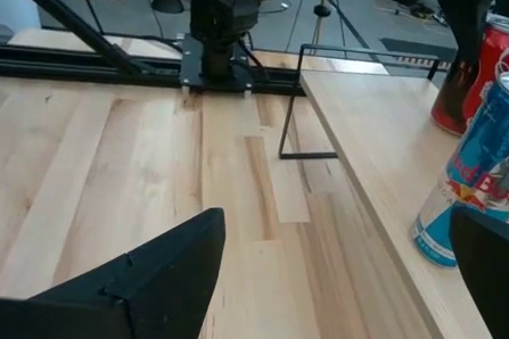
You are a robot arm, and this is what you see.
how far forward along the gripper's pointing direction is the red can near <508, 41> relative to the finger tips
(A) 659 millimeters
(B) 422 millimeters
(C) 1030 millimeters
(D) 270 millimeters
D
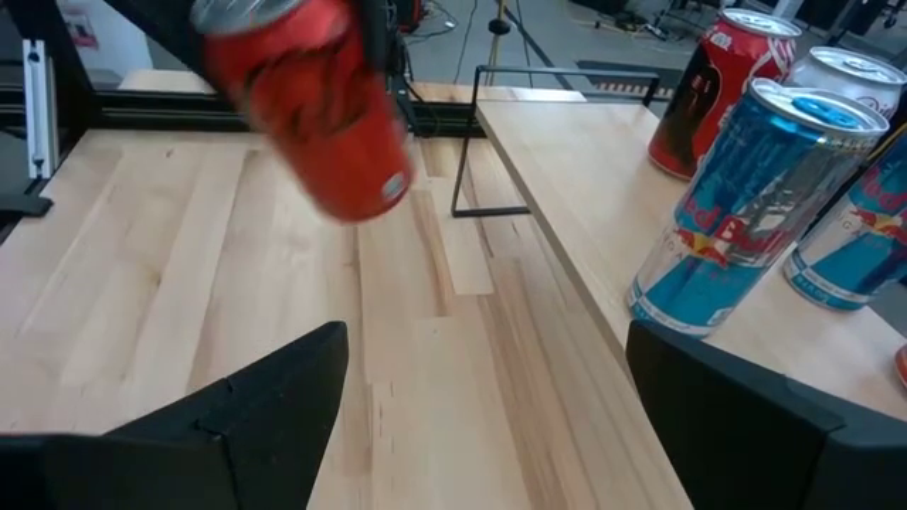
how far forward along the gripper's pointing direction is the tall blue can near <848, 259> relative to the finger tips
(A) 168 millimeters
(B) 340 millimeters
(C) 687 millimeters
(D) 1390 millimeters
A
